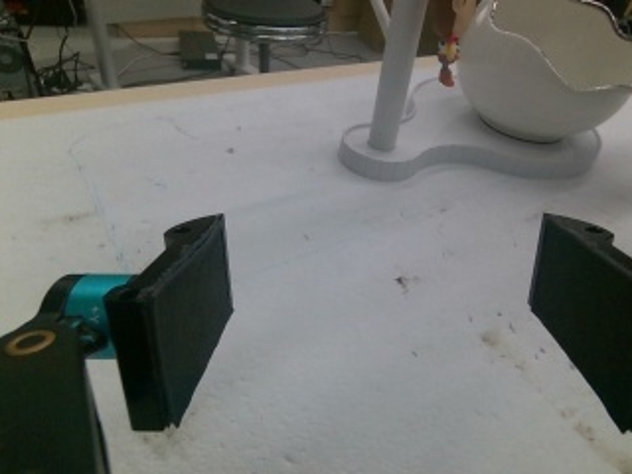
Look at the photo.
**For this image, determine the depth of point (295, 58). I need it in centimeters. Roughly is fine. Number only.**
221

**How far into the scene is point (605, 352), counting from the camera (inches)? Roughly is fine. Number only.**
3

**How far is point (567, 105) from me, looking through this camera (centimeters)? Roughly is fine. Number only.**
29

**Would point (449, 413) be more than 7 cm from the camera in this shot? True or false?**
True.

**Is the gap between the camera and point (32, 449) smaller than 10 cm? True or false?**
True.

